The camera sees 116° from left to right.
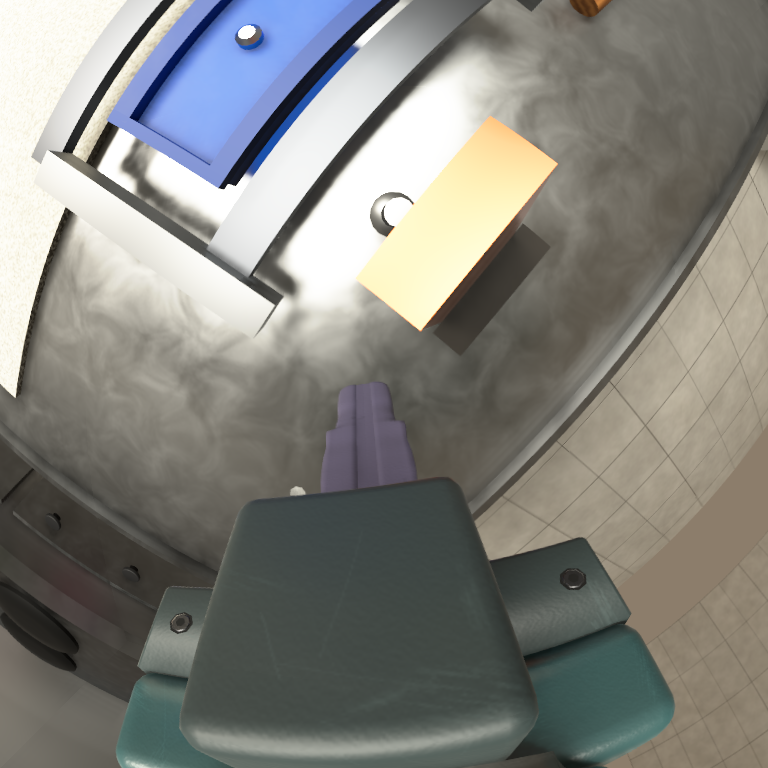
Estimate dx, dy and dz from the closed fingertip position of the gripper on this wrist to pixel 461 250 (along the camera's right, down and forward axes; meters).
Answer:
(0.035, -0.053, -0.045)

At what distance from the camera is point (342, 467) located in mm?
108

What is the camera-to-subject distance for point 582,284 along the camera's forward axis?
0.358 metres

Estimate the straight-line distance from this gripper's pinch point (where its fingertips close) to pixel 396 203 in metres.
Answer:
0.136

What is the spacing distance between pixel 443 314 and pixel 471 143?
9.4cm

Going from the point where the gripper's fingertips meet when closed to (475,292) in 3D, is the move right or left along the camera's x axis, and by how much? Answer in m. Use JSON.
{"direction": "right", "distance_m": 0.070}

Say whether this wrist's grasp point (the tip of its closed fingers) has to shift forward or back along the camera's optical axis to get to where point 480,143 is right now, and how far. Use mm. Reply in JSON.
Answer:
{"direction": "back", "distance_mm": 55}

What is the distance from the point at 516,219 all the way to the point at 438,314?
52 mm

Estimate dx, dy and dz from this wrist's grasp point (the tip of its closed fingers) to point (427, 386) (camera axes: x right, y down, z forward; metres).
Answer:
(0.053, -0.005, 0.224)

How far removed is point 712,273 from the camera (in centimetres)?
125.4

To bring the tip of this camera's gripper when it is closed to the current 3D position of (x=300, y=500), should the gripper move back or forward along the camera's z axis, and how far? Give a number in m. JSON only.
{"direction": "back", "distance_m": 0.120}

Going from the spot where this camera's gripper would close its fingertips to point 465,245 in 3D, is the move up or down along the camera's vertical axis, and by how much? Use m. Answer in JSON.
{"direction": "up", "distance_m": 0.055}

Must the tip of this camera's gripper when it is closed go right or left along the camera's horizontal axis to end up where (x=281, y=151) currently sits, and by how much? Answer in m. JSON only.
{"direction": "left", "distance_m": 0.064}

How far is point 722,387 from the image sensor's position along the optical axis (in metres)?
1.508

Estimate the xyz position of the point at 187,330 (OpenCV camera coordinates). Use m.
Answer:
(-0.201, -0.055, 0.350)

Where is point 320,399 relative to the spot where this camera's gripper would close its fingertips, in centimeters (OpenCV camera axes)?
(-5.8, 0.9, 22.2)

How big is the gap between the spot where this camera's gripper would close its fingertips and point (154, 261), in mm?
194

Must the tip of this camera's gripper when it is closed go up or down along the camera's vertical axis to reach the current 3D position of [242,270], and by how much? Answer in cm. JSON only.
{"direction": "up", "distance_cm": 9.1}

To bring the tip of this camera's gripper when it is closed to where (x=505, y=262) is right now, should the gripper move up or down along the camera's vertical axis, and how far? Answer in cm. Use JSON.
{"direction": "up", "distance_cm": 9.0}

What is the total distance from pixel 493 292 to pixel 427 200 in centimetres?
13.6
